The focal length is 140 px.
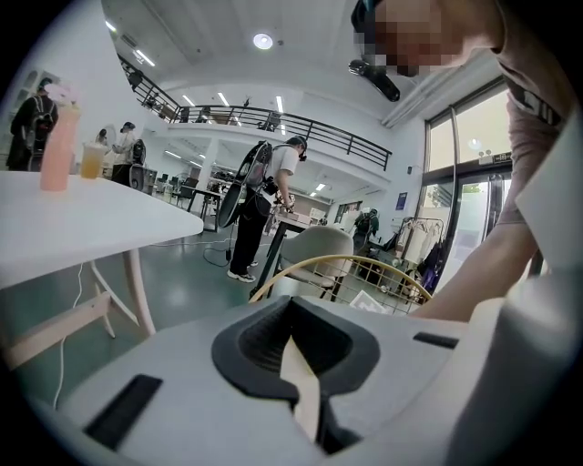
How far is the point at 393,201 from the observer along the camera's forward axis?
325.3 centimetres

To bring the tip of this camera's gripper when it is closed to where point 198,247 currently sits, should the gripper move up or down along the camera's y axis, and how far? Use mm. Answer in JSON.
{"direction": "down", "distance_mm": 211}

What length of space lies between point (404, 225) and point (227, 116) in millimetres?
6137

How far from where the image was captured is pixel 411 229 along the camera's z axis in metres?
2.60

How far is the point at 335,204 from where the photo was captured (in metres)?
5.66

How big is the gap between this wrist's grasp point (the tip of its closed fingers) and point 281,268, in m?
0.87

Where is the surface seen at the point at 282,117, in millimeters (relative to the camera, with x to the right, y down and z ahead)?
(-243, -3689, 3794)

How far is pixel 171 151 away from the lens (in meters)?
4.26

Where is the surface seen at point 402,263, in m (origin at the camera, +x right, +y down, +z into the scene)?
(2.015, 0.627, 2.017)

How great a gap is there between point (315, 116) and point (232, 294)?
5236 mm

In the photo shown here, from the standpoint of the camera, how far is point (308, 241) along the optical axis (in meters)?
0.72

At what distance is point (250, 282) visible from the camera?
4.514 feet

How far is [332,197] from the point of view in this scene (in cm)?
564.0

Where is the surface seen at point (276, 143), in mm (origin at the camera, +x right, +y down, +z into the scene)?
(-399, -2493, 3586)

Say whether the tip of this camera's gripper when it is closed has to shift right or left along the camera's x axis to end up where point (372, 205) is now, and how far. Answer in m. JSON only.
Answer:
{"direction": "right", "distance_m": 2.846}

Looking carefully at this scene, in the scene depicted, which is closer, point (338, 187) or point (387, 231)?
point (387, 231)

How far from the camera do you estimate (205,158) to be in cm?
367.1

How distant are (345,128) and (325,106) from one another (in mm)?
1082

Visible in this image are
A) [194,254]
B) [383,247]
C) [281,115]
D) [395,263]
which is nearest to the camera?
[194,254]

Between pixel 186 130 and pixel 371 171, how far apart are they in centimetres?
634.1

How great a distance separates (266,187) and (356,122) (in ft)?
15.89

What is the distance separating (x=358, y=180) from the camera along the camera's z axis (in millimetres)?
4228

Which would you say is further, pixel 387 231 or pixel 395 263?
pixel 387 231

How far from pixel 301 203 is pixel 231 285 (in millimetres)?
4993

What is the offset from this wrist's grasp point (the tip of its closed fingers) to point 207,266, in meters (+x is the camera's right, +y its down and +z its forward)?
(-0.946, 0.372, 1.269)

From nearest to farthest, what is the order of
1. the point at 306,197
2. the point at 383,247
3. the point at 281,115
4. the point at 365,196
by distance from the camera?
the point at 383,247
the point at 281,115
the point at 365,196
the point at 306,197

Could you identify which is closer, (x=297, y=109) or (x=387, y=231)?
(x=387, y=231)
